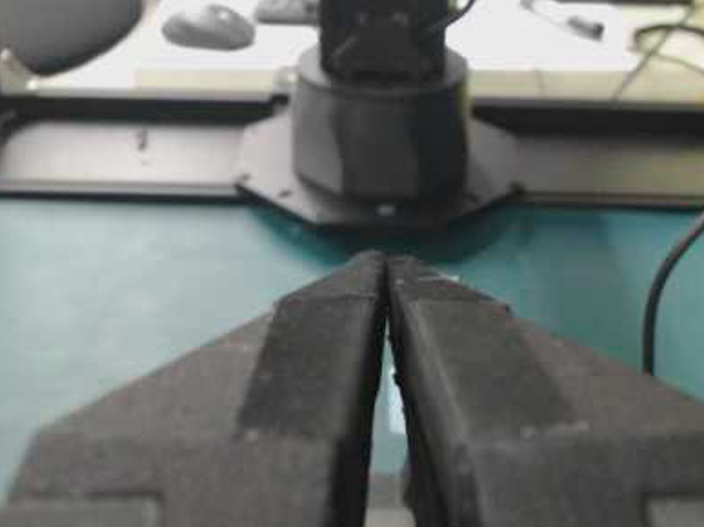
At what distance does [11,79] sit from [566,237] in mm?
424

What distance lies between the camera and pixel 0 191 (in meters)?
0.76

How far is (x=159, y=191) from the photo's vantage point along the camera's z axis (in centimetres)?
76.3

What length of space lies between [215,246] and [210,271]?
0.103ft

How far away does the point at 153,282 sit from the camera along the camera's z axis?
682 mm

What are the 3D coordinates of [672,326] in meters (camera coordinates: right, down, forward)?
(0.178, 0.035, 0.654)

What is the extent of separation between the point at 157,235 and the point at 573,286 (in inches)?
10.00

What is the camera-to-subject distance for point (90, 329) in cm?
64.0

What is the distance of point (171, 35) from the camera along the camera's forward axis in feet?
3.57

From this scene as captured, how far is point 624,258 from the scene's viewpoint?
707 mm

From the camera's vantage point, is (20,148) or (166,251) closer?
(166,251)

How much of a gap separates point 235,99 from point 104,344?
0.30 meters

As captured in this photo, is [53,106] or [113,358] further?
[53,106]

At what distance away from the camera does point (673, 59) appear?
1.08 metres

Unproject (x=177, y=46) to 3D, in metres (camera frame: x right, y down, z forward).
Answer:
(-0.160, -0.199, 1.084)

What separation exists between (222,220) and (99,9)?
3.333 ft

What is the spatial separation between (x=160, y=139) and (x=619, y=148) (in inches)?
12.97

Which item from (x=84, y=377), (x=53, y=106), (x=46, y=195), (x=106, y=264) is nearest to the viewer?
(x=84, y=377)

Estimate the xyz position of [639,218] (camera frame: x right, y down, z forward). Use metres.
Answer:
(0.185, -0.029, 0.754)

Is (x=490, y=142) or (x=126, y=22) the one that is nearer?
(x=490, y=142)

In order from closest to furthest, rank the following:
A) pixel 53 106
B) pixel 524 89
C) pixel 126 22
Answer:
pixel 53 106 < pixel 524 89 < pixel 126 22

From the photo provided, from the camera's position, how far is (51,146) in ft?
2.71

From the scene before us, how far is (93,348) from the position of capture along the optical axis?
626 millimetres
